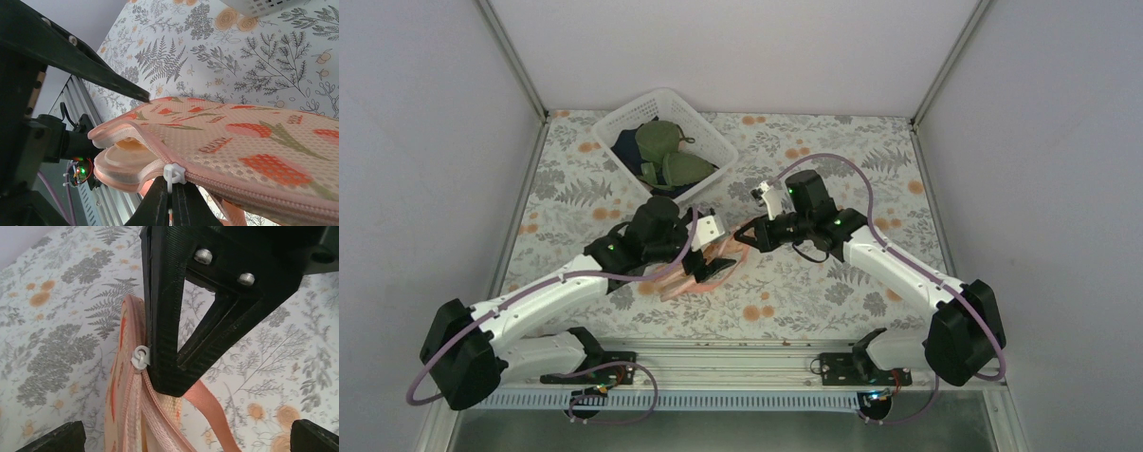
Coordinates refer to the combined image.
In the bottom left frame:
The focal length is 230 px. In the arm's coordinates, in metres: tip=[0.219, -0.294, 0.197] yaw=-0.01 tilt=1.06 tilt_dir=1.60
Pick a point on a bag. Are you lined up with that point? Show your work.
Bag: at (131, 435)
Spot straight below the gripper: (188, 439)
Offset right in the picture ≈ -0.022 m
Offset up in the picture ≈ -0.002 m
Picture right, in the arm's axes = (cos(yaw), sin(yaw)) = (cos(-0.01), sin(-0.01)) = (1.000, -0.010)
Picture up, in the arm's axes = (-sin(yaw), cos(yaw)) = (0.010, 1.000)
Move = offset right · picture right + offset up · picture up = -0.022 · (1.000, -0.010) + (-0.002) · (0.010, 1.000) = (-0.022, -0.002) m
New position = tip + move = (0.219, -0.294) + (-0.022, -0.002) = (0.197, -0.296) m
Length of the move = √((-0.022)² + (-0.002)²) = 0.022 m
Lined up (within 0.02 m)? 0.022 ≥ 0.02, so no
